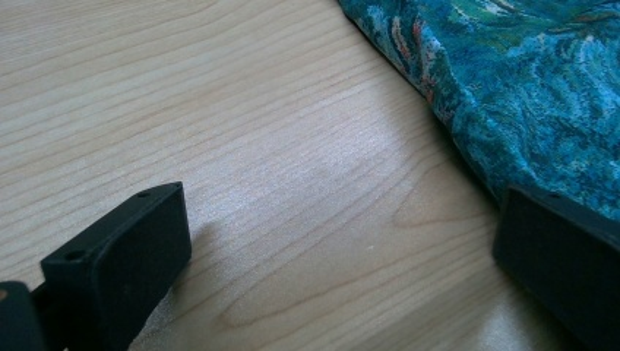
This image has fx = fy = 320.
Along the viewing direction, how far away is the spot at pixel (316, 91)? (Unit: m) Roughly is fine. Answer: roughly 0.13 metres
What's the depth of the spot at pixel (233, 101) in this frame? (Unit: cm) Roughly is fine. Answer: roughly 12 centimetres
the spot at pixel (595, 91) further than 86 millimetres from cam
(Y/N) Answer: Y
